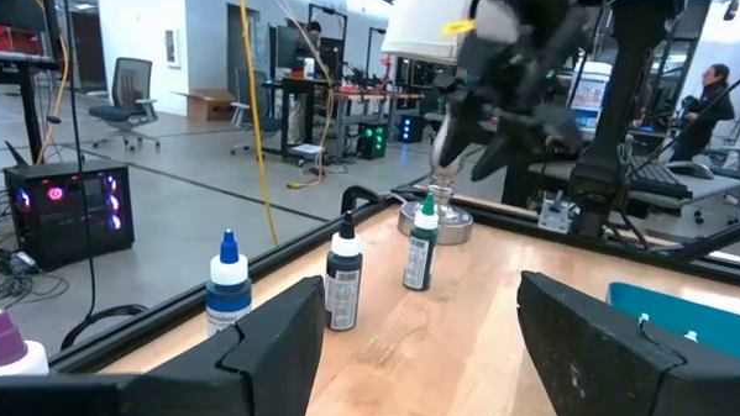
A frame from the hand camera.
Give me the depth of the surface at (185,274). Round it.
210 cm
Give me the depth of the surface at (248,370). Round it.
6 cm
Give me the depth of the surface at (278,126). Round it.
502 cm
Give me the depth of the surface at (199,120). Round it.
579 cm
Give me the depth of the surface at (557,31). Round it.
39 cm
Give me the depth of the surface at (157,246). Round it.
239 cm
